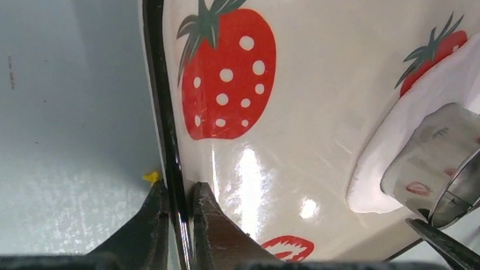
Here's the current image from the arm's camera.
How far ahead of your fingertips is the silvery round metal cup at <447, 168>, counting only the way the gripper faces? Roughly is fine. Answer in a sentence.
In the pointing direction, the distance still to close between the jaws and the silvery round metal cup at <447, 168> is 0.03 meters.
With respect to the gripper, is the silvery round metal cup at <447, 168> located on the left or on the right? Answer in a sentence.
The lateral correction needed for the silvery round metal cup at <447, 168> is to the right.
